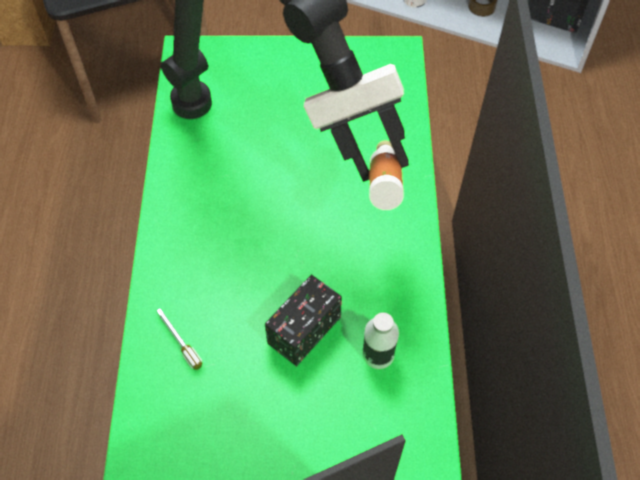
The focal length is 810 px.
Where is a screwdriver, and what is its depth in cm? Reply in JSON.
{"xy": [185, 348], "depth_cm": 133.2}
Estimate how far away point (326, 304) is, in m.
1.30
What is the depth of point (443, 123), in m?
2.56
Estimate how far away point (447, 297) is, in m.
2.24
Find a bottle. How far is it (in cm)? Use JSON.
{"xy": [385, 178], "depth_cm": 117.2}
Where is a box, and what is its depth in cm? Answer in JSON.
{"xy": [303, 319], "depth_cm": 129.1}
